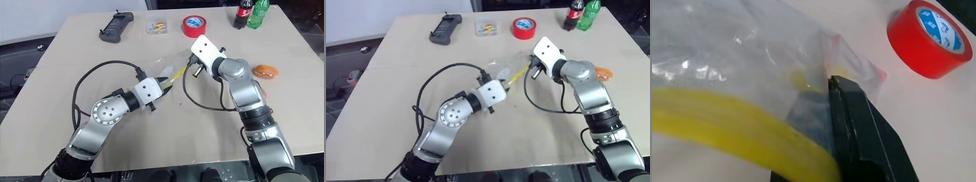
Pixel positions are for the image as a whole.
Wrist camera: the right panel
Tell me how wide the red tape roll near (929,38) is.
approximately 10.3 cm

